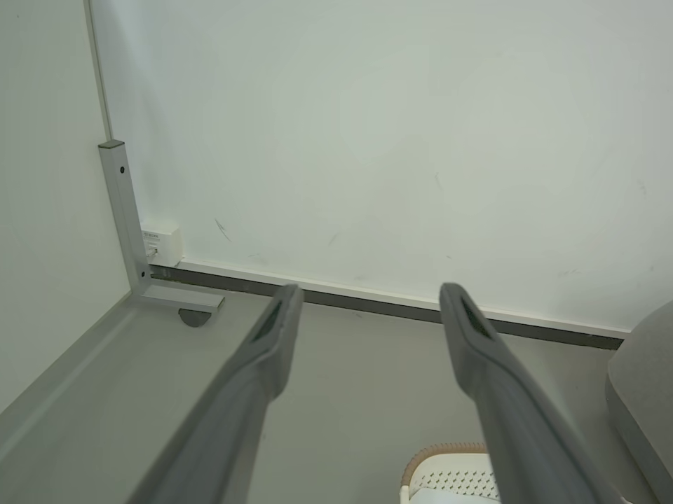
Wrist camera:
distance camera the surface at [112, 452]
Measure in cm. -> Roughly 51.8 centimeters.
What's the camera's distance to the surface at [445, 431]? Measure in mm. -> Roughly 598 millimeters.
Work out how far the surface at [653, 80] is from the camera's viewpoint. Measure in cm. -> Roughly 55.8 centimeters.
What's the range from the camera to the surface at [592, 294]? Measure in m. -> Roughly 0.774 meters.
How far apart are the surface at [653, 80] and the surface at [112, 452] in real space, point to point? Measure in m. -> Roughly 1.107 meters.
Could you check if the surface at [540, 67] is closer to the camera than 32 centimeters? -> No.
